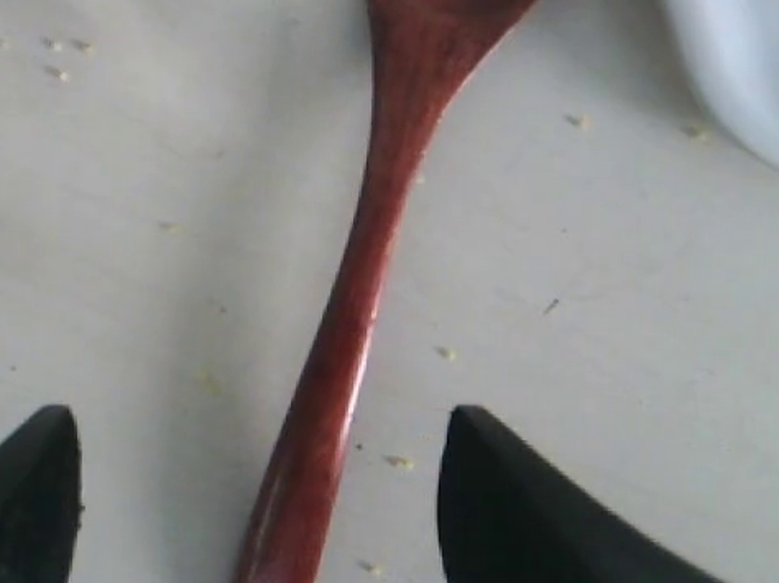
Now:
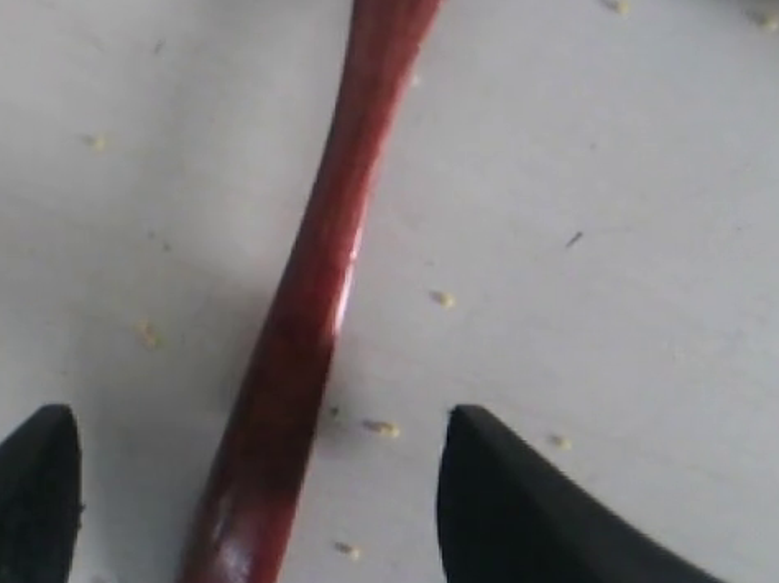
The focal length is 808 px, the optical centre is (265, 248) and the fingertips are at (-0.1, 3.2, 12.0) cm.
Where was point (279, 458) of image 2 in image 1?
[314, 481]
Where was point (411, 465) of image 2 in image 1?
[423, 494]
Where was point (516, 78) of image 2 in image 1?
[501, 178]
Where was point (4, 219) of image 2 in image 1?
[94, 288]
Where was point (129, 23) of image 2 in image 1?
[197, 136]
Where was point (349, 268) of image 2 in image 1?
[370, 325]
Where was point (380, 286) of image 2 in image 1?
[396, 342]
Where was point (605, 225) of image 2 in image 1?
[577, 294]
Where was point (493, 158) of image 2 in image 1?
[485, 240]
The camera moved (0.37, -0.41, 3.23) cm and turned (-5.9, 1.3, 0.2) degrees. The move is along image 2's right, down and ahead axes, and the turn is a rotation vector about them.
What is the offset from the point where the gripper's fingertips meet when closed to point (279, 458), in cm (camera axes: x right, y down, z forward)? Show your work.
Match in image 1: (314, 481)
Lens distortion: small
Corrected for the turn = (314, 481) rotated by (5.9, -1.3, -0.2) degrees = (295, 393)
Shift in y = 393 - 458 = -65 px
Pixels from centre = 393 - 248 = 145 px
Depth = (focal length · move down - pixels from centre · move ahead) / shift = (808 · (-0.41) - 145 · 3.23) / (-65) = (-331.28 - 468.35) / (-65) = -799.63 / (-65) = 12.3 cm
Right of the camera = (x - centre x) · depth / focal length = (279 - 265) · 12.3 / 808 = 0.2 cm
Down from the camera = (y - centre y) · depth / focal length = (458 - 248) · 12.3 / 808 = 3.2 cm
From the fingertips = (right, down, depth) - fingertips = (0.2, 3.2, 12.3) - (-0.1, 3.2, 12.0) = (0.3, 0.0, 0.3) cm
Between the fingers? yes
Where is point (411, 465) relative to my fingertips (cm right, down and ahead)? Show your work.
Match in image 1: (423, 494)
Lens distortion: small
Corrected for the turn = (423, 494) rotated by (5.9, -1.3, -0.2) degrees = (401, 404)
Shift in y = 404 - 465 = -61 px
Pixels from centre = 404 - 248 = 156 px
Depth = (focal length · move down - pixels from centre · move ahead) / shift = (808 · (-0.41) - 156 · 3.23) / (-61) = (-331.28 - 503.88) / (-61) = -835.16 / (-61) = 13.7 cm
Right of the camera = (x - centre x) · depth / focal length = (411 - 265) · 13.7 / 808 = 2.5 cm
Down from the camera = (y - centre y) · depth / focal length = (465 - 248) · 13.7 / 808 = 3.7 cm
From the fingertips = (right, down, depth) - fingertips = (2.5, 3.7, 13.7) - (-0.1, 3.2, 12.0) = (2.6, 0.5, 1.7) cm
Between the fingers? maybe
